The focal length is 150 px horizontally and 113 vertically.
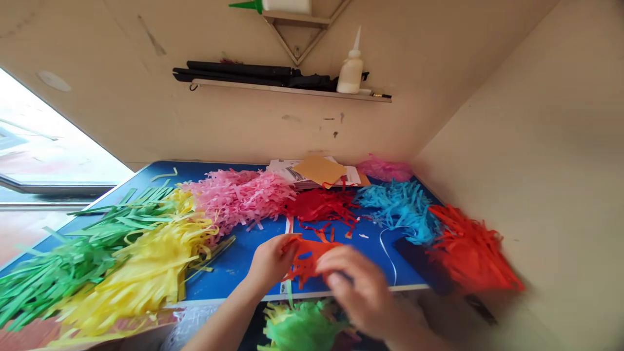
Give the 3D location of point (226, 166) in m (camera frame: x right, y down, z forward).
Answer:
(-0.447, -0.062, 0.774)

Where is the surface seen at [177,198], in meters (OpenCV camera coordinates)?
(-0.440, 0.098, 0.490)

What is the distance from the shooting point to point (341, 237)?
0.462 meters

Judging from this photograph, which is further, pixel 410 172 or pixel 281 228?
pixel 410 172

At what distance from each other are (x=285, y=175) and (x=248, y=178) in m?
0.144

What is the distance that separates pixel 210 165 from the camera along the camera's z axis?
75.5cm

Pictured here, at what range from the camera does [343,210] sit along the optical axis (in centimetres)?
51.3

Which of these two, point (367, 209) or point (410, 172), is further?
point (410, 172)

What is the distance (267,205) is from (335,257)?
339 mm

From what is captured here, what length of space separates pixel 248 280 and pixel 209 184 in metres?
0.380

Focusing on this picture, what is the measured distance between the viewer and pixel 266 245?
0.279 metres

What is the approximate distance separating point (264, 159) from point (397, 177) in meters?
0.602

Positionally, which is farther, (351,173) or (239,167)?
(239,167)

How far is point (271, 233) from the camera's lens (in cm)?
45.7

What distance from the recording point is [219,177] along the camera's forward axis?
0.513 metres

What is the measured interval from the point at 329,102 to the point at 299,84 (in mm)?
148

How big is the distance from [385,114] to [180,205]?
802 mm

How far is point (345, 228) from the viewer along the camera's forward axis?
482mm

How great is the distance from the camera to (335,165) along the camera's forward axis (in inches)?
25.82

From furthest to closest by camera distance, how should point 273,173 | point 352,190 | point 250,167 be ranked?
point 250,167 > point 352,190 > point 273,173

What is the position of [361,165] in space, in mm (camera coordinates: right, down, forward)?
(225, -62, 767)

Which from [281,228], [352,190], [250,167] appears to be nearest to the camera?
[281,228]

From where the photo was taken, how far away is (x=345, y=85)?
1.347 feet
